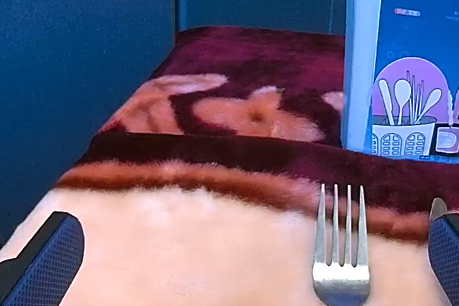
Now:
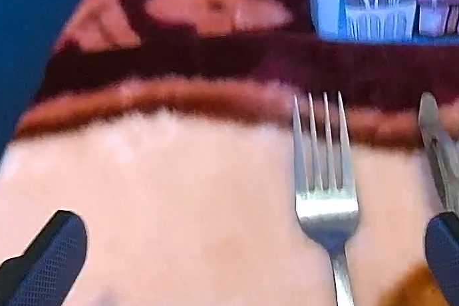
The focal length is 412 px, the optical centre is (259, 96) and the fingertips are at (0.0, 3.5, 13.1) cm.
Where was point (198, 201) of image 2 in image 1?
[224, 262]
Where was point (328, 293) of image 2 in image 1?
out of view
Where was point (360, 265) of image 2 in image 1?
out of view
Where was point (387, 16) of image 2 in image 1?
[408, 134]
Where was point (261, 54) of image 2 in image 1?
[293, 156]
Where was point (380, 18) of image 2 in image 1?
[402, 137]
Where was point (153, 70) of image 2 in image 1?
[195, 157]
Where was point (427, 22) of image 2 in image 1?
[443, 142]
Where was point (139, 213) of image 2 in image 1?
[167, 263]
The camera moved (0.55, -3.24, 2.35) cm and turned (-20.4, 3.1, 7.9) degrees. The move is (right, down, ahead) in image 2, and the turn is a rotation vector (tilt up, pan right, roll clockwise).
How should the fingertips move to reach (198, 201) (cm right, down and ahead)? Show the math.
Match in image 1: (224, 262)
Lens distortion: too large to triangulate
Depth ~ 16.9 cm
Right of the camera = (x - centre x) * depth / focal length = (198 - 259) * 16.9 / 412 = -2.5 cm
Down from the camera = (y - centre y) * depth / focal length = (201 - 96) * 16.9 / 412 = 4.3 cm
Offset = (right, down, depth) - fingertips = (-2.5, 4.3, 16.9) - (0.0, 3.5, 13.1) = (-2.5, 0.8, 3.8) cm
Would closing now pinch that exact spot? no
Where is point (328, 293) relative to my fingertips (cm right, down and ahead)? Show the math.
Match in image 1: out of view, so can't triangulate
Depth ~ 13.6 cm
Right of the camera ~ 2.5 cm
Down from the camera ~ 7.1 cm
Offset = (right, down, depth) - fingertips = (2.5, 7.1, 13.6) - (0.0, 3.5, 13.1) = (2.5, 3.6, 0.5) cm
Would closing now pinch that exact spot? no
